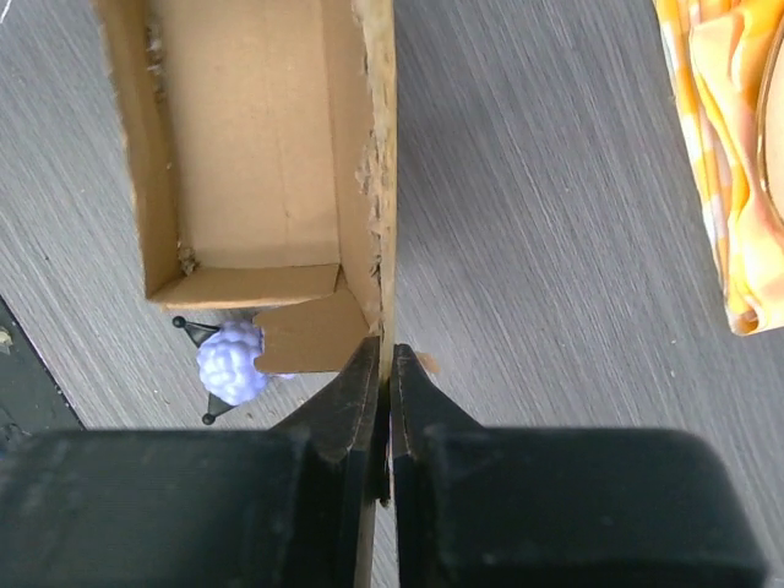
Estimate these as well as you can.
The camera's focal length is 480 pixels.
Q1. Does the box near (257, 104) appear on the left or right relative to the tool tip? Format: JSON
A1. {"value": "left"}

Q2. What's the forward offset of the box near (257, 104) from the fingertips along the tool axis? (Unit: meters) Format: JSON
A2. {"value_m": 0.161}

